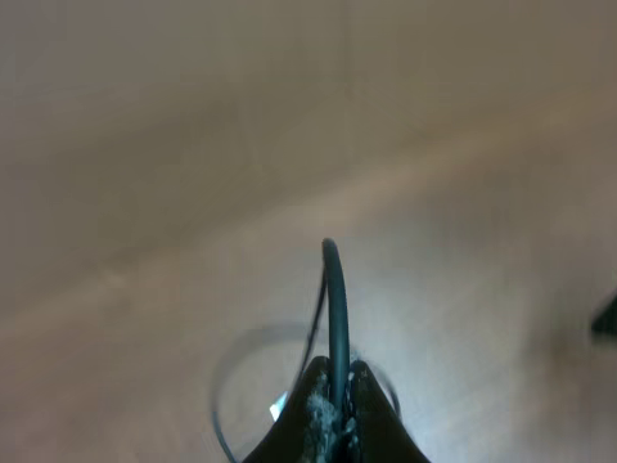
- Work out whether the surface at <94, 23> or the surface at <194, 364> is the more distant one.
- the surface at <194, 364>
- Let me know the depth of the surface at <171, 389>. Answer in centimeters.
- 54.1 centimetres
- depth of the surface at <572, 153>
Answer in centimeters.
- 69.1 centimetres
